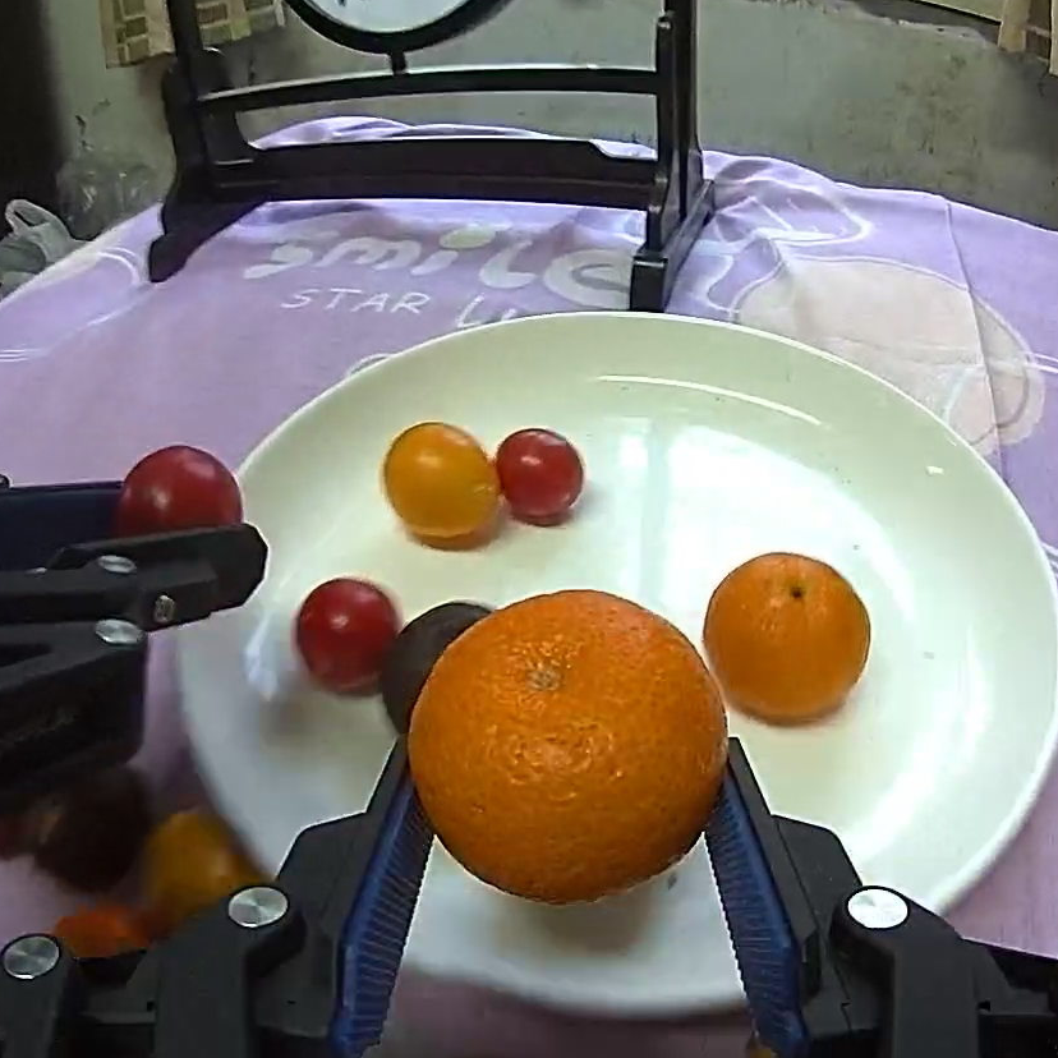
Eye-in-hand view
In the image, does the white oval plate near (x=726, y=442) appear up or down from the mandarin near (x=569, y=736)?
up
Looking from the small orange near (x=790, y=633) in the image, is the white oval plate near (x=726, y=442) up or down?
up
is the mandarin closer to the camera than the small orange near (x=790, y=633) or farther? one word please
closer
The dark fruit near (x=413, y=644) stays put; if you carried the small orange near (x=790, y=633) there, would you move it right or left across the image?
left
